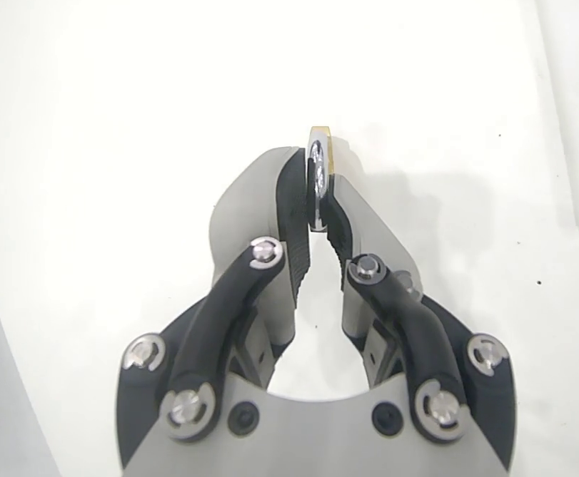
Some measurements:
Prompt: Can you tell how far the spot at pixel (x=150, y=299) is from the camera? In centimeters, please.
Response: 21.8 cm.

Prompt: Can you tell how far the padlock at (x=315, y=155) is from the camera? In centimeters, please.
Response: 10.8 cm.

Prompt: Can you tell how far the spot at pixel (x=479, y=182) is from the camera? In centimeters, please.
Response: 14.8 cm.

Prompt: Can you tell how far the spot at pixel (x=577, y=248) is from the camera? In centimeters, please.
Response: 14.0 cm.

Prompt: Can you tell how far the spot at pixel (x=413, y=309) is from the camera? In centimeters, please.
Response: 8.1 cm.

